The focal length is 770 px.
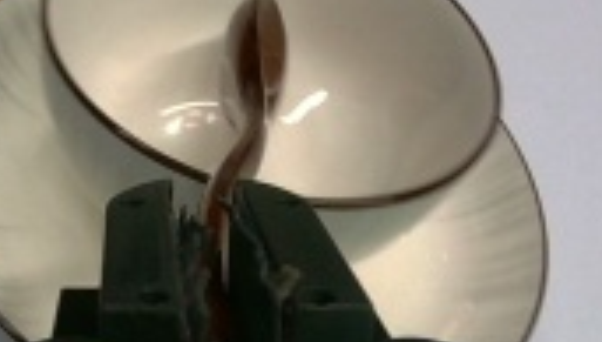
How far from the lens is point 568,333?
0.262 m

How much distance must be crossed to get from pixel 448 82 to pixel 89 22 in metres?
0.096

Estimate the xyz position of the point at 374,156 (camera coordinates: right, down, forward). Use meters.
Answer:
(0.019, -0.004, 0.224)

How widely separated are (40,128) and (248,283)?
147 mm

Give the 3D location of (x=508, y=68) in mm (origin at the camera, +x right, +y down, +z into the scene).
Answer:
(83, -42, 347)

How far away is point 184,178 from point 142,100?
3.10 inches

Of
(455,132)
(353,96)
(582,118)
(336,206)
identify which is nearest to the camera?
(336,206)

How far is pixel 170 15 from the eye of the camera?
0.223m

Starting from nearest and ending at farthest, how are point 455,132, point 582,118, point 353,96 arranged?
point 455,132 < point 353,96 < point 582,118

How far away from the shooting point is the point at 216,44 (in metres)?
0.232

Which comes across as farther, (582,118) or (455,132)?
(582,118)

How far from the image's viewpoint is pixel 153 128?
221mm

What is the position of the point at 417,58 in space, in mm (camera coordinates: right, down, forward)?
(30, -31, 225)

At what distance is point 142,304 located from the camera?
0.078 meters

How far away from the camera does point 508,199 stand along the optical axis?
0.247 meters

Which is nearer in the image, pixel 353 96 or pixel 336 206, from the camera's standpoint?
pixel 336 206

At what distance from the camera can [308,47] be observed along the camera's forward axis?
236mm

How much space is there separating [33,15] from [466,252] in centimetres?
14.9

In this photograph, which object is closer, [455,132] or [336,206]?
[336,206]

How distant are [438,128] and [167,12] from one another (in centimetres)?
8.2

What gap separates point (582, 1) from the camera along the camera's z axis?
1.328ft

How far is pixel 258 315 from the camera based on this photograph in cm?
8.8
